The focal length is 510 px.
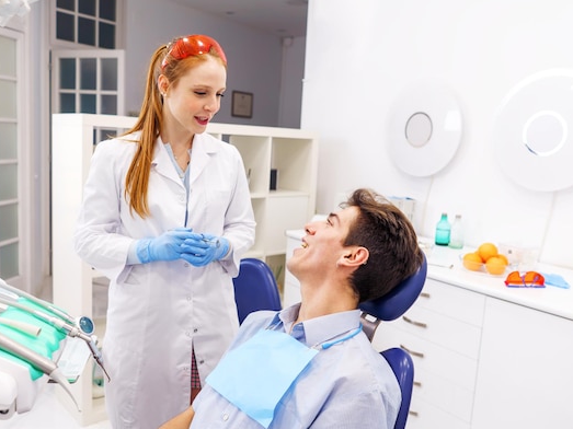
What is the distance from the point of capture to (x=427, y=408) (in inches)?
79.9

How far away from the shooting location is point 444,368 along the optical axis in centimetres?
197

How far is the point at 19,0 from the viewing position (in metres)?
0.86

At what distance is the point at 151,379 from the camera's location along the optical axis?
1429mm

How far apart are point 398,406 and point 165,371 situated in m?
0.72

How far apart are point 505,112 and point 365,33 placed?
40.8 inches

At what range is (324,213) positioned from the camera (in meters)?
3.36

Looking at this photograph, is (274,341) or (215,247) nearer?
(274,341)

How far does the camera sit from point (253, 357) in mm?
1124

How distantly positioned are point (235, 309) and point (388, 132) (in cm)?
164

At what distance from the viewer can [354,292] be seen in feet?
3.82

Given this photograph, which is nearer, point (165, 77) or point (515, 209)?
point (165, 77)

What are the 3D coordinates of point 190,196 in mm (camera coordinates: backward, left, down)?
(-1458, 276, -52)

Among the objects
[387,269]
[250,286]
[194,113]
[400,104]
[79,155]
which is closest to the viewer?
[387,269]

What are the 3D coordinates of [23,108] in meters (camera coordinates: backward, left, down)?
(-3.57, 1.87, -0.75)

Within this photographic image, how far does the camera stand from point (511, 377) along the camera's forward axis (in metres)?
1.79

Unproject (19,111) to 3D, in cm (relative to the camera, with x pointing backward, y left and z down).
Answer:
(-356, 189, -73)

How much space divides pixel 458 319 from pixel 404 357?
937mm

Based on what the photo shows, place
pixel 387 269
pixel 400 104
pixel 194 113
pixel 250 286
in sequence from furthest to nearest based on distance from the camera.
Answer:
pixel 400 104
pixel 250 286
pixel 194 113
pixel 387 269

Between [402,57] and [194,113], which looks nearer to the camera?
[194,113]

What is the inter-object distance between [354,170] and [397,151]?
0.39 m

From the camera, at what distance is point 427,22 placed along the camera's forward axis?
8.75 ft

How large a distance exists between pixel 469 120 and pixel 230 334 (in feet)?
5.45
